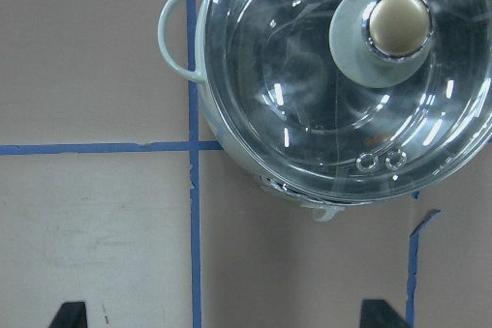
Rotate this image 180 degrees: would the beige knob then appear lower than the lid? Yes.
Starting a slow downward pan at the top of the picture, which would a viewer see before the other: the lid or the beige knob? The beige knob.
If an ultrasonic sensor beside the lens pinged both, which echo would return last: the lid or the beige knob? The lid.
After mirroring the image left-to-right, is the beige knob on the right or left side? Left.
